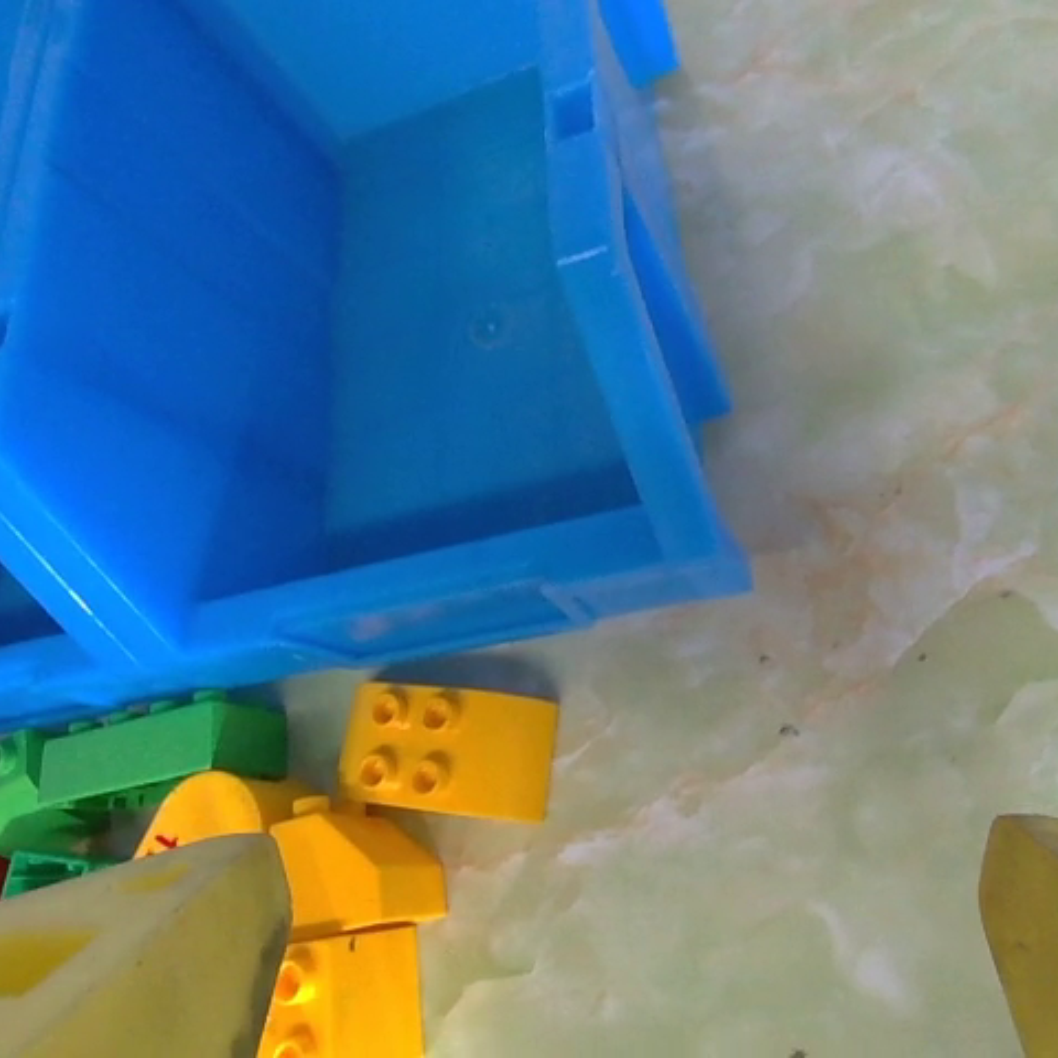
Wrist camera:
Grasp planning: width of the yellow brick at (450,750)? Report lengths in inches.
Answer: Approx. 1.2 inches
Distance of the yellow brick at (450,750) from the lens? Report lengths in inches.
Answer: Approx. 8.8 inches
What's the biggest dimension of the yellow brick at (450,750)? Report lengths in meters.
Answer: Approx. 0.057 meters
